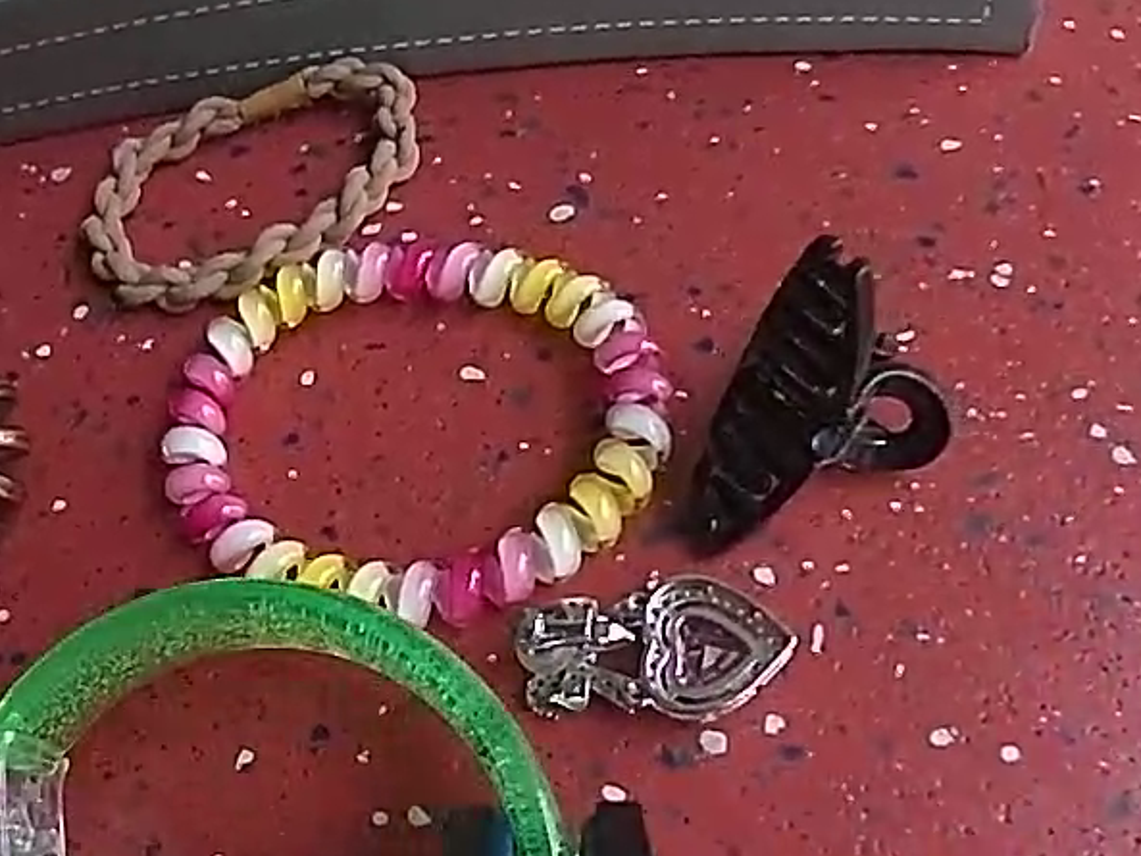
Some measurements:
**How much is the width of the silver heart brooch in meters? Use a full sentence.**
A grasp on the silver heart brooch requires a jaw opening of about 0.017 metres.

**How far is the silver heart brooch from where the picture was taken in meters? Use a full sentence.**
The distance between the lens and the silver heart brooch is 0.143 metres.

**How long does the silver heart brooch measure from end to end in meters? Use a full sentence.**
The length of the silver heart brooch is about 0.034 metres.

